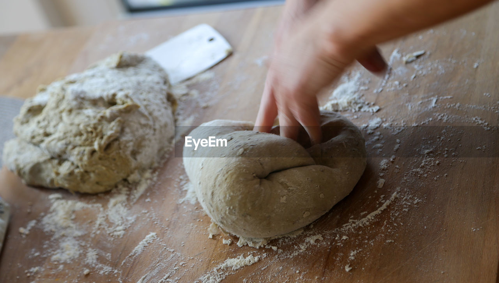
The true length of the kneaded dough at (273, 174), not its pixel size, is 22.0 centimeters.
Along the camera's viewing axis, the kneaded dough at (273, 174) is 69.3 centimeters out.
